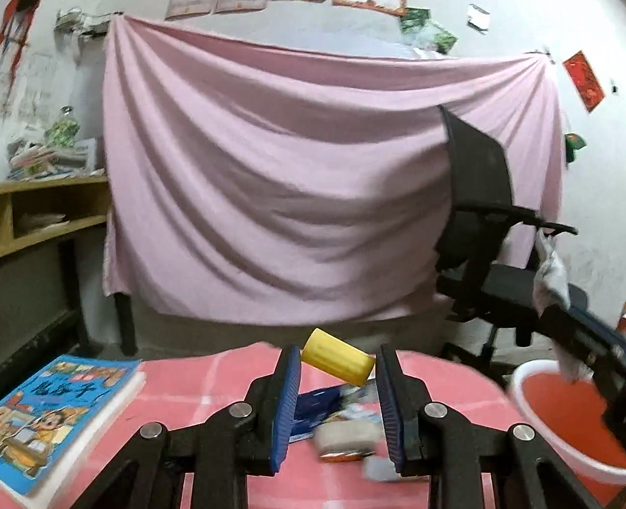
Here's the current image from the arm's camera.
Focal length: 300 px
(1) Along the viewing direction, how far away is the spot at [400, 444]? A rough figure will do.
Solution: The depth is 6 cm.
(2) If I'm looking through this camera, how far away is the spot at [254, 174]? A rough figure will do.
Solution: Maybe 90 cm.
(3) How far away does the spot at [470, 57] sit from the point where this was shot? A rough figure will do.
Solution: About 90 cm.
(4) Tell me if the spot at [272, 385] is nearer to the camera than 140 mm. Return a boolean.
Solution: true
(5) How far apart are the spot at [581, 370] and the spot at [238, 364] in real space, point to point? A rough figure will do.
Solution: It's about 29 cm.
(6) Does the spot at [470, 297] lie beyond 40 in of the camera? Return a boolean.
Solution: false
